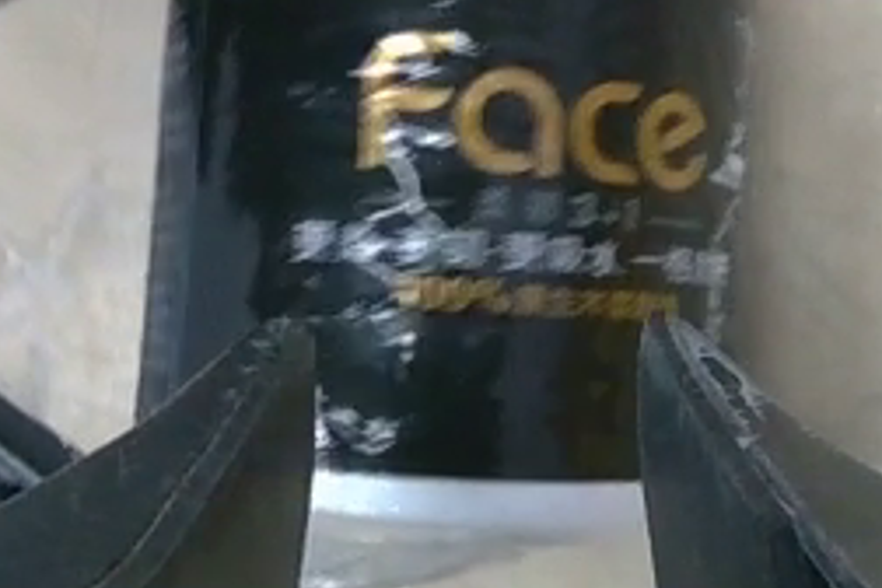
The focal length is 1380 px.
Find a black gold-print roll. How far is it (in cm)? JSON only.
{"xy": [460, 43], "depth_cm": 19.3}
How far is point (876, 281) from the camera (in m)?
0.249
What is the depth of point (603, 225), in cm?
19.6
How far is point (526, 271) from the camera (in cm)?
19.2
